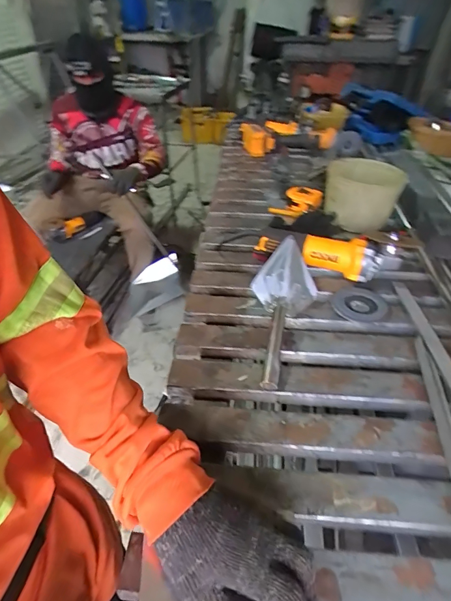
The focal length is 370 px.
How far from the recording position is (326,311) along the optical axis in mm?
625

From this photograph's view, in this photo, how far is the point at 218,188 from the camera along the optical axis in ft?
3.52

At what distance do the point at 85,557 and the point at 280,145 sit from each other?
1.26 m

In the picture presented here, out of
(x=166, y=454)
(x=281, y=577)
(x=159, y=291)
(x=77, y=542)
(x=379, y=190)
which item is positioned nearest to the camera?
(x=281, y=577)

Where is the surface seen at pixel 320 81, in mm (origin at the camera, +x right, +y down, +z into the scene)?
(558, -1290, 2157)

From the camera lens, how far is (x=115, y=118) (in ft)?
5.33

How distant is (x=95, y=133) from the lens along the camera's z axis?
5.559 ft

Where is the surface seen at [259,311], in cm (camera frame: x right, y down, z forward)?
(5.7, 1.9, 62.4)

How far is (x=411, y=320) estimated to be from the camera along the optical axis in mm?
612

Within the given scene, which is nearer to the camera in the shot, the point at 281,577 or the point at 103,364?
the point at 281,577

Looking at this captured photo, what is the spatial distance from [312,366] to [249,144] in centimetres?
93.3

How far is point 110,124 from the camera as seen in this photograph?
164.6cm

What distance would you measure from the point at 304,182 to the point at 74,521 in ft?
3.18

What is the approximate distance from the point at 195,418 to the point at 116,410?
149 mm

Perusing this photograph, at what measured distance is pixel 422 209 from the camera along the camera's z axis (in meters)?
0.79

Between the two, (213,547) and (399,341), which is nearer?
(213,547)

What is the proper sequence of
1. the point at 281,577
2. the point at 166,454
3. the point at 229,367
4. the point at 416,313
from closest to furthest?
the point at 281,577 < the point at 166,454 < the point at 229,367 < the point at 416,313

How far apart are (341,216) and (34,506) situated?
77.9cm

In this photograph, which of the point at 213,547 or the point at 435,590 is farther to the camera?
the point at 435,590

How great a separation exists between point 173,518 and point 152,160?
1.59m

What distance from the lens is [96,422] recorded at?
1.083 ft

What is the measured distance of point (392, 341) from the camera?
22.44 inches

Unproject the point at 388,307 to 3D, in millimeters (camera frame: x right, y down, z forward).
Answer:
(282, 13, 636)
